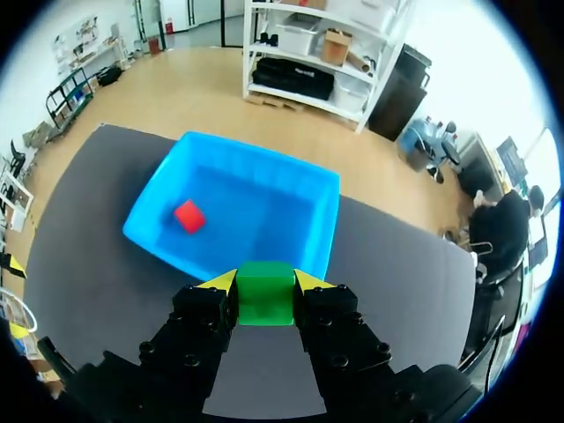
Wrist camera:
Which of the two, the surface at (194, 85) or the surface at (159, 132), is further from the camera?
surface at (194, 85)
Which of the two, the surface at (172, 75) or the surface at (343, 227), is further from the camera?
surface at (172, 75)
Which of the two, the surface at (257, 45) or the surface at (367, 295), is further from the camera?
surface at (257, 45)
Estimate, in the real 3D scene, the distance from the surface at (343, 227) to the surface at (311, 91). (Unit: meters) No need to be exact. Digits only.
1.5
